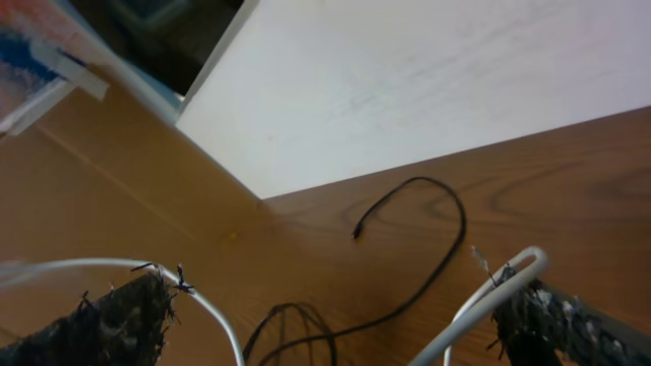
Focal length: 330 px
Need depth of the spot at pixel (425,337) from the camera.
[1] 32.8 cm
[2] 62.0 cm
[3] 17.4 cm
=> 1
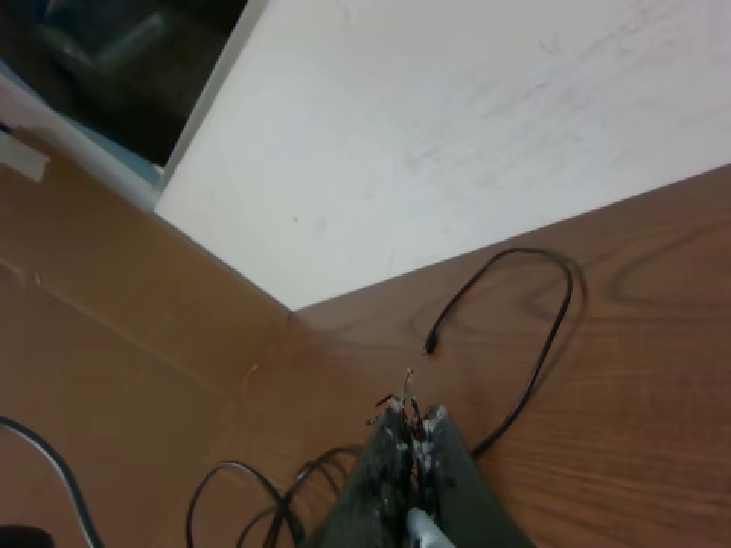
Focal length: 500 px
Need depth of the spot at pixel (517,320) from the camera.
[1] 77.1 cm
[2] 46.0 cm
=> 2
